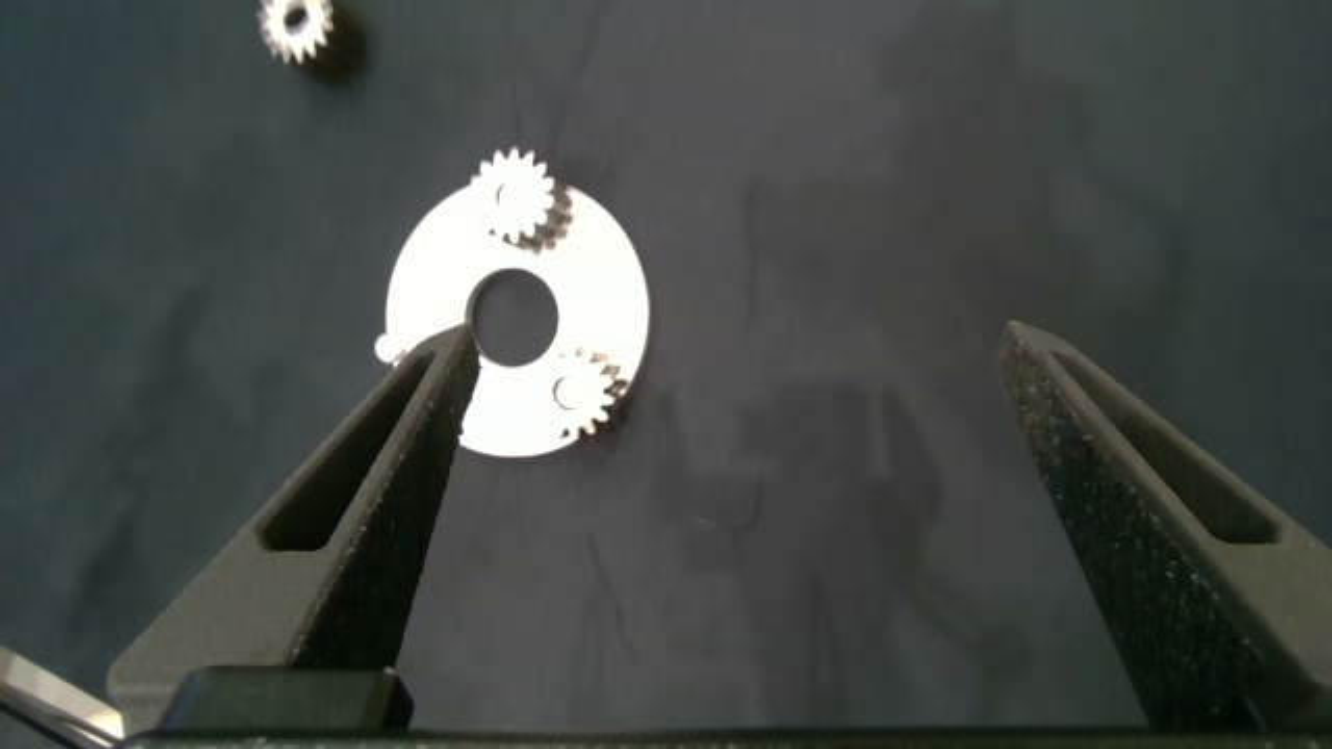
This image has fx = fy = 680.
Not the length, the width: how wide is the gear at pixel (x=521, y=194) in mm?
45 millimeters

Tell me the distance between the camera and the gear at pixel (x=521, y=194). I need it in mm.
304 millimeters

